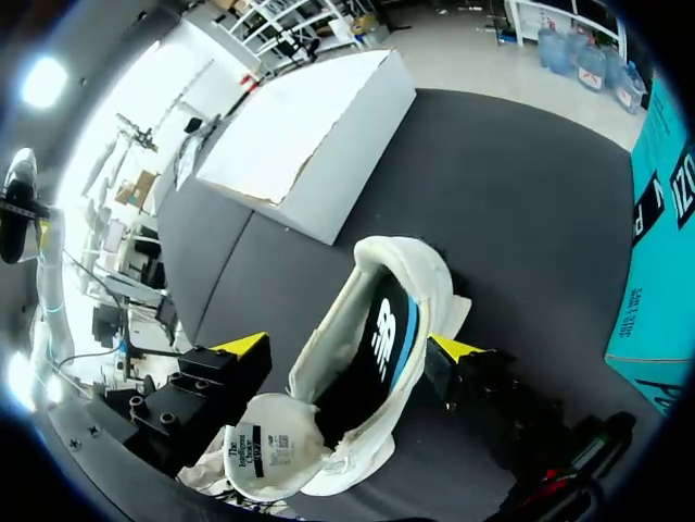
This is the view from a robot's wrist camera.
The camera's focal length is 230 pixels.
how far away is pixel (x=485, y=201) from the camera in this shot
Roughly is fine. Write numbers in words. Twenty-one centimetres
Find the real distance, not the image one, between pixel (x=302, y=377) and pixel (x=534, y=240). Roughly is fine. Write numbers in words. Twenty-four centimetres
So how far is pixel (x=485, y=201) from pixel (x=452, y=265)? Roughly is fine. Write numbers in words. Eight centimetres
